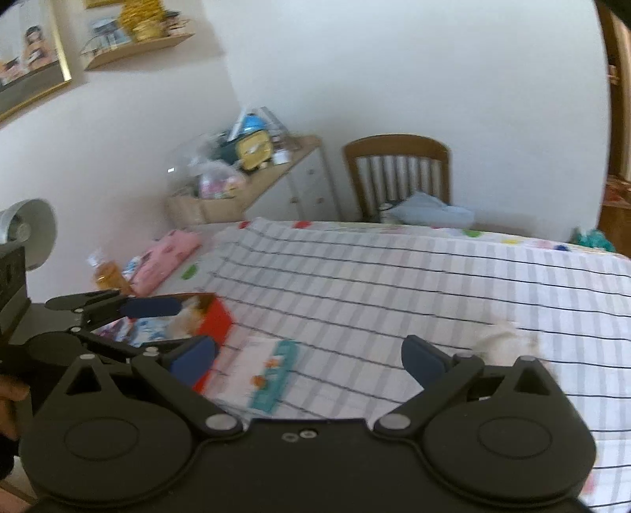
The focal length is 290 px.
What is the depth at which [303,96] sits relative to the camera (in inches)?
44.05

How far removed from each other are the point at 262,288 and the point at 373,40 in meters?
0.994

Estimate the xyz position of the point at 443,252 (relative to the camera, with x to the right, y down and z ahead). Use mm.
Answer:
(241, -31, 492)

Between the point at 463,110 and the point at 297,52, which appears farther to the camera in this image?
the point at 297,52

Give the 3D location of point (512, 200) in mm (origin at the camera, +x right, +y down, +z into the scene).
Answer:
(850, -289, 1001)

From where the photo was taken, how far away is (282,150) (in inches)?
43.38

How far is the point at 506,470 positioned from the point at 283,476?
0.041 meters

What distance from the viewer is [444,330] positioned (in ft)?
1.230

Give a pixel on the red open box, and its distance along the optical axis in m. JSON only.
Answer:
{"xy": [213, 316], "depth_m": 0.460}

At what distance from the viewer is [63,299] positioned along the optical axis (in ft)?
0.635

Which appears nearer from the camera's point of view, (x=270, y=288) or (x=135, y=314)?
(x=135, y=314)

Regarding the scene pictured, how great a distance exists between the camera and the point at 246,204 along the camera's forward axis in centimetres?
87.8

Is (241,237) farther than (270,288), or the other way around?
(241,237)

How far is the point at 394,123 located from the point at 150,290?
1053 millimetres

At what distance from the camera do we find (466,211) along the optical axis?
971 millimetres

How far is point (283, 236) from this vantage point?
0.692 meters

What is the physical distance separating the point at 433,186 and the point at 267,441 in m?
1.146

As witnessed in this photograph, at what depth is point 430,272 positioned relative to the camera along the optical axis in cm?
46.7
